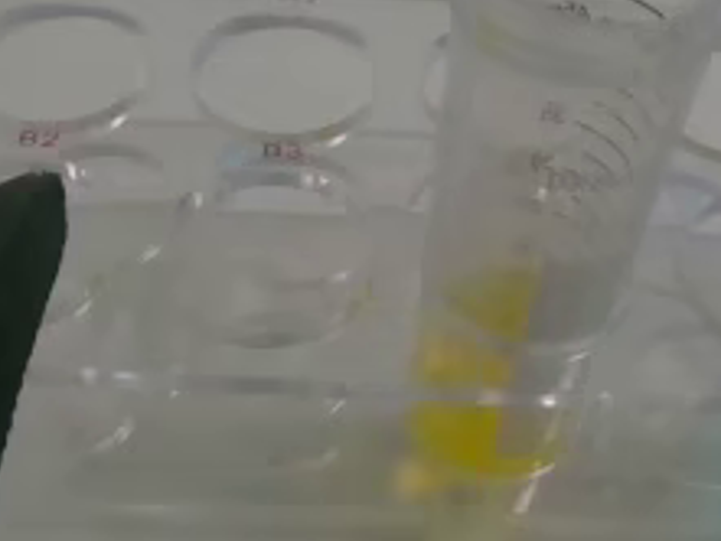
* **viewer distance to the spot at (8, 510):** 20.2 centimeters
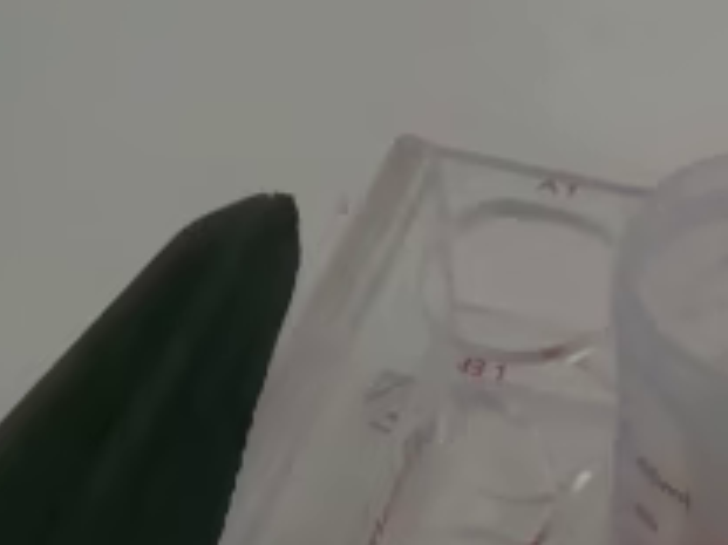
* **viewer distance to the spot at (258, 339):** 11.4 centimeters
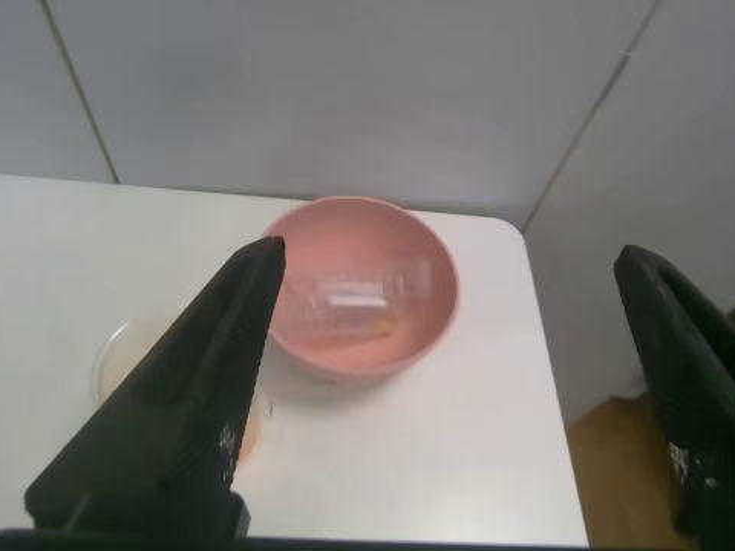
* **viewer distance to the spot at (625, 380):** 88.8 centimeters
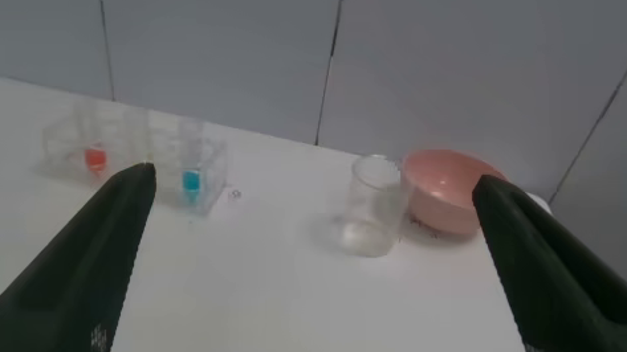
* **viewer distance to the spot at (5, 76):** 83.5 centimeters
